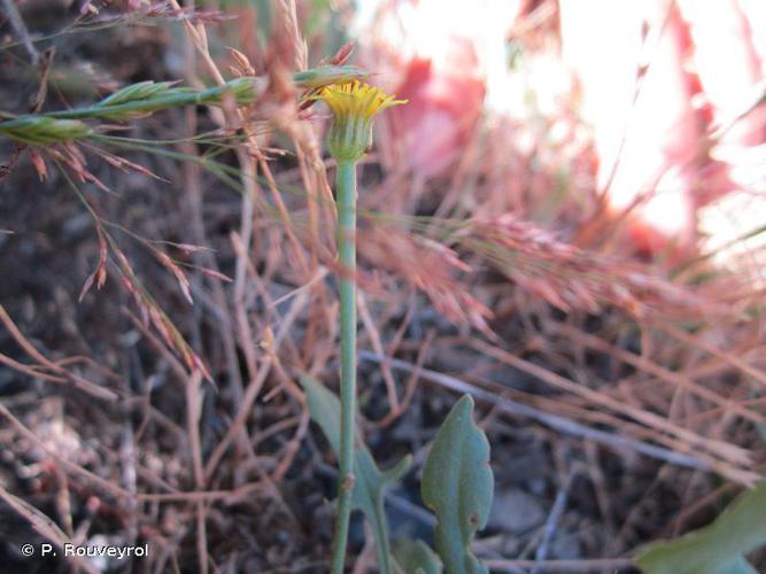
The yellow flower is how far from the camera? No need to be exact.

7 inches

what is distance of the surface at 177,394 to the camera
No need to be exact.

11 inches

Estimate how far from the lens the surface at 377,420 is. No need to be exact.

11 inches

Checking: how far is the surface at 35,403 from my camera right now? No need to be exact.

10 inches

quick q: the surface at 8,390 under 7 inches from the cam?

nope

